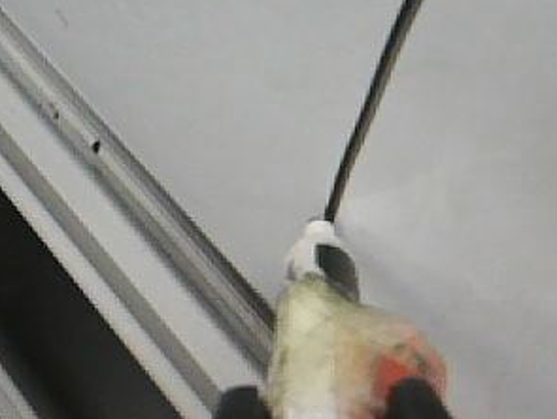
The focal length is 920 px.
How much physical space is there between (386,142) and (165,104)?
8.5 cm

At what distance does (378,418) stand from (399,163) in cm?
8.0

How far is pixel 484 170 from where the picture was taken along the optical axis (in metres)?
0.160

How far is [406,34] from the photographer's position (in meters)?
0.161

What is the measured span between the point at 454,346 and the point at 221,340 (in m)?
0.121

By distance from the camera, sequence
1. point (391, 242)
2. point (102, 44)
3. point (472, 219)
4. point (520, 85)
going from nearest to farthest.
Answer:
point (520, 85) → point (472, 219) → point (391, 242) → point (102, 44)

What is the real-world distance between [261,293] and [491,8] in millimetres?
126

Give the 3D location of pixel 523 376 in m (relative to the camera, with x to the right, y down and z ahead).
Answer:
(0.047, 0.032, 0.176)

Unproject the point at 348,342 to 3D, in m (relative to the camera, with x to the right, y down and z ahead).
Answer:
(0.010, 0.019, 0.131)

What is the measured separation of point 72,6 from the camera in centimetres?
26.4

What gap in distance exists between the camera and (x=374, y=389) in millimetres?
121

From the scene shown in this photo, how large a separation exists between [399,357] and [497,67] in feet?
0.164

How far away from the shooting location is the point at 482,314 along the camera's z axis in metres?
0.178

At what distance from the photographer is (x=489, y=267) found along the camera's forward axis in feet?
0.557

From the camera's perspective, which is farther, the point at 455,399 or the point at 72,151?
the point at 72,151

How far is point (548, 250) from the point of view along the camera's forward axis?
156mm

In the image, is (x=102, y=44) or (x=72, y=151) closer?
(x=102, y=44)

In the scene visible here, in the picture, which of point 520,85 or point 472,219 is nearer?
point 520,85

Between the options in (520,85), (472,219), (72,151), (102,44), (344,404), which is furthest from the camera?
(72,151)

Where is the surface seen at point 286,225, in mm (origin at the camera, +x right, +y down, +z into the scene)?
(2, 4, 224)

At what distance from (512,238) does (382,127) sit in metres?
0.034

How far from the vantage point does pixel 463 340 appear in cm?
18.7

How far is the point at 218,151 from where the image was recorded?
0.234 m
